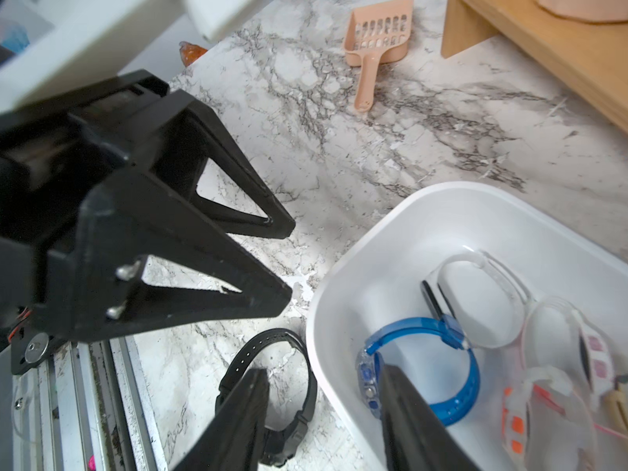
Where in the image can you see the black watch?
(239, 362)

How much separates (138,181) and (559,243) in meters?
0.213

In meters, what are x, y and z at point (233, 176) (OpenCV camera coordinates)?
(-0.039, -0.027, 0.128)

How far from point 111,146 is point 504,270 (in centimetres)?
23.9

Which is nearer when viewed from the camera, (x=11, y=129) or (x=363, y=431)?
(x=11, y=129)

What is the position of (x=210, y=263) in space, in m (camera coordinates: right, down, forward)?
(-0.032, 0.008, 0.083)

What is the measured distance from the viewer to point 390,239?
0.653ft

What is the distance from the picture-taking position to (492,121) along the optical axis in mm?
270

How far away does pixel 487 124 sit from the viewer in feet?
0.884

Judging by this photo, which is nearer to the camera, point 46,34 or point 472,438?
point 46,34

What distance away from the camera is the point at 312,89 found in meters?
0.368

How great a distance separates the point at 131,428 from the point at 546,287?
35.8 cm

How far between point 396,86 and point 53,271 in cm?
35.8

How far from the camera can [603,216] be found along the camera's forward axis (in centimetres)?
20.8

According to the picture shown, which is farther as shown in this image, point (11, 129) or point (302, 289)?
point (302, 289)

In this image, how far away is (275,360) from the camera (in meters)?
0.231

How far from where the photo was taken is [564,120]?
9.77 inches

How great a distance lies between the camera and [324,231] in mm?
271
